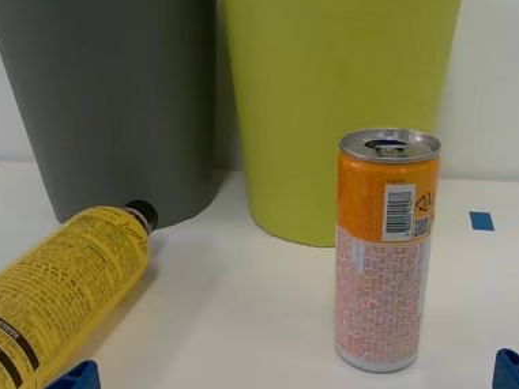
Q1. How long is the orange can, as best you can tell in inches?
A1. 5.5

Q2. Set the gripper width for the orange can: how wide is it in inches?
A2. 1.9

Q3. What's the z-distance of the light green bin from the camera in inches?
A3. 14.9

